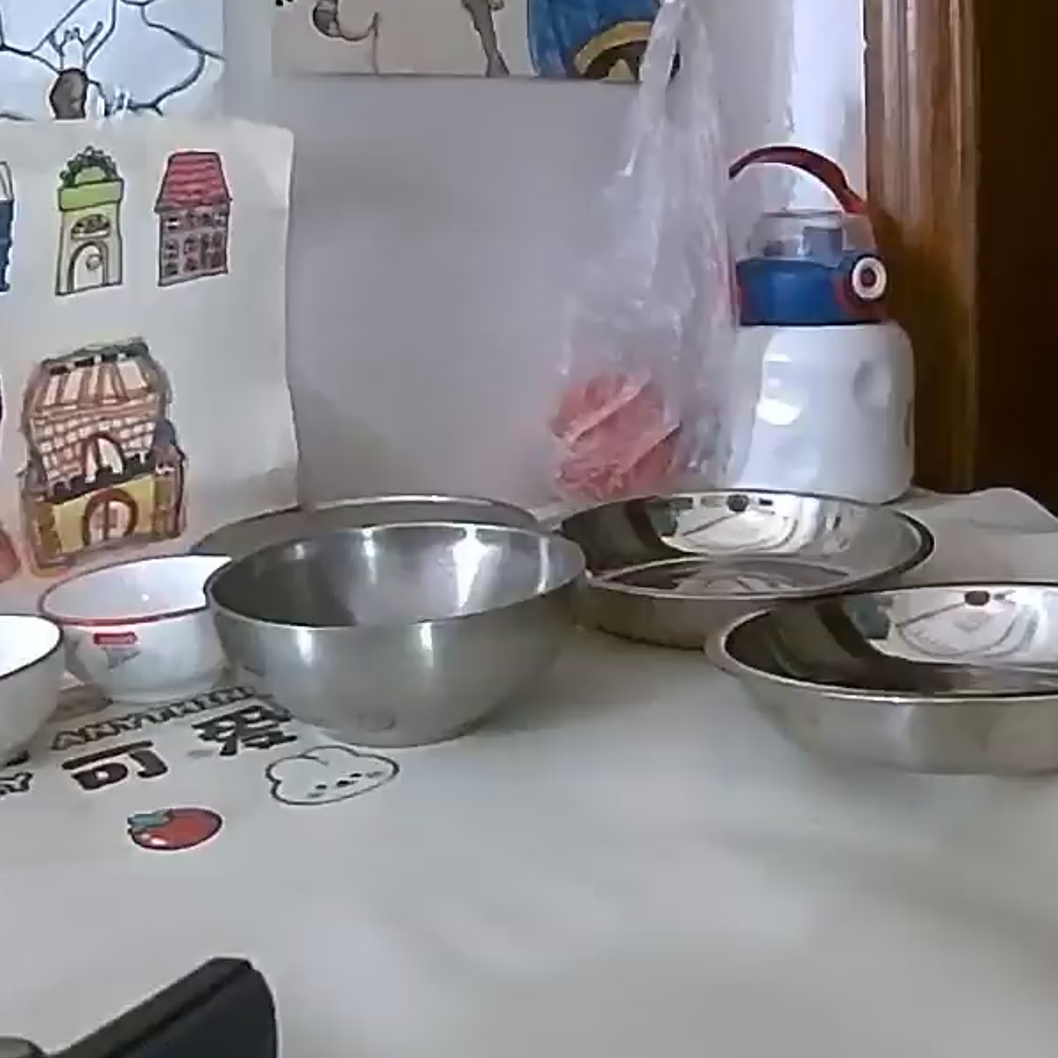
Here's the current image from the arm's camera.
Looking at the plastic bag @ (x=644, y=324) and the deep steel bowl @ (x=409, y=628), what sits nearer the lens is the deep steel bowl.
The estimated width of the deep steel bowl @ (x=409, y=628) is 10.9 cm.
